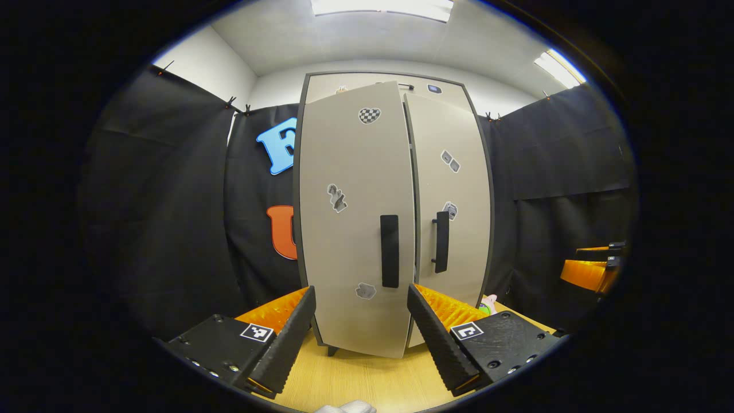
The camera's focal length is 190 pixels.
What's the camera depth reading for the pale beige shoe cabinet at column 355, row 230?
Roughly 0.357 meters from the viewpoint.
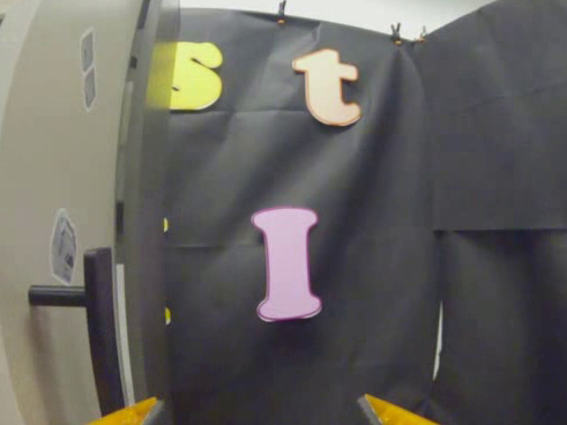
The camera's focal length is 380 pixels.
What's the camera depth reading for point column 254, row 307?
Roughly 0.884 meters from the viewpoint.
